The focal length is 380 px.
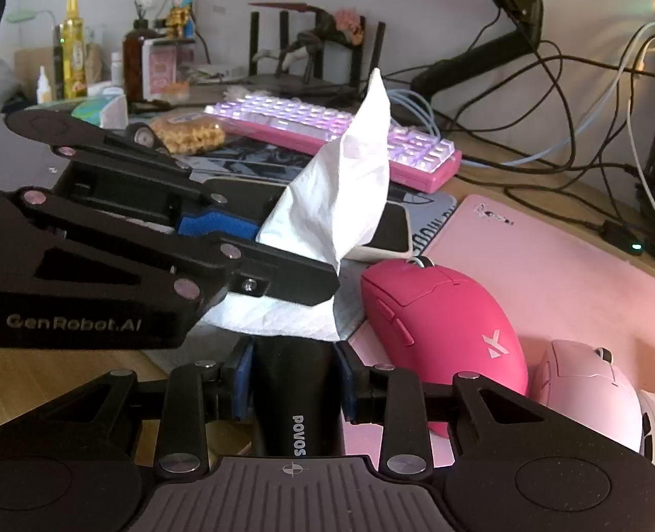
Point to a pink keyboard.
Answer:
(333,129)

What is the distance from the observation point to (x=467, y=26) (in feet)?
1.694

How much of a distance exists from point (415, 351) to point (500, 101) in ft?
1.840

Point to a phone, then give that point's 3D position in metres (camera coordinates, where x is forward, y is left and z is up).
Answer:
[393, 228], at (0.265, -0.047, 0.026)

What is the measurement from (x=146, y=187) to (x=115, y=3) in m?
1.283

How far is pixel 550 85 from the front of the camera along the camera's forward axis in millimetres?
487

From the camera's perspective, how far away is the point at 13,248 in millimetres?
67

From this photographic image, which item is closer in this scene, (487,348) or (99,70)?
(487,348)

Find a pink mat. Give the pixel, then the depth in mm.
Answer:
[554, 269], 275 mm

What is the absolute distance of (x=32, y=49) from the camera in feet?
4.377

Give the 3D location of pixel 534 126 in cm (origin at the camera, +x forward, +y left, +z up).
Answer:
(53.6, -34.4, 22.4)

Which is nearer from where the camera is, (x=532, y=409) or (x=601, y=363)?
(x=532, y=409)

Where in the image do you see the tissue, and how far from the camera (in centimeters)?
(340, 191), 12.6 centimeters

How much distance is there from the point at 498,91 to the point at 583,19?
208 mm

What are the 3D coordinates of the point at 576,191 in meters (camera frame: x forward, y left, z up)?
(0.449, -0.351, 0.100)

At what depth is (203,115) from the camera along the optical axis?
39.4cm

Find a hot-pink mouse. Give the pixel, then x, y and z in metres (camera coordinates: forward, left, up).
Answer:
(446, 331), at (0.154, -0.050, -0.027)

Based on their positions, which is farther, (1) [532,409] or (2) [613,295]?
(2) [613,295]

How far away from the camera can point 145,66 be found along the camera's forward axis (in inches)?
21.92

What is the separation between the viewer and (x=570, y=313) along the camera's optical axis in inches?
9.05

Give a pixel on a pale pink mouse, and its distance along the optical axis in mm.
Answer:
(591, 393), 129 mm

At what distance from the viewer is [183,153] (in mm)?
366

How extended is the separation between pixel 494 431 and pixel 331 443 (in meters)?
0.052
